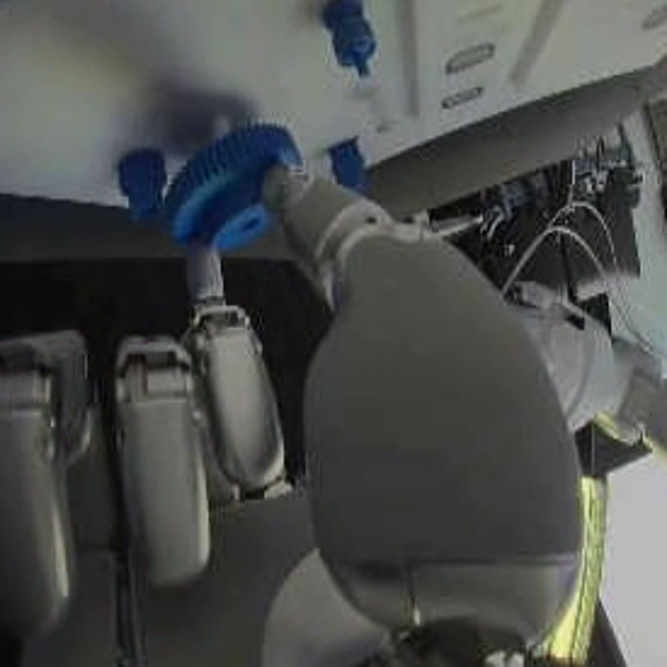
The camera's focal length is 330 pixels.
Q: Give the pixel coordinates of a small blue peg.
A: (352, 30)
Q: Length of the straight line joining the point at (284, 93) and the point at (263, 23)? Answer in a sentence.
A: The real-world distance between the point at (284, 93) and the point at (263, 23) is approximately 0.043 m.
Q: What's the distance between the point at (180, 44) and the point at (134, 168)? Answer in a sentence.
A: The segment joining the point at (180, 44) and the point at (134, 168) has a length of 0.059 m.
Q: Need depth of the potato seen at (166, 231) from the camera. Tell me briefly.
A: No potato in view, so I can't say.
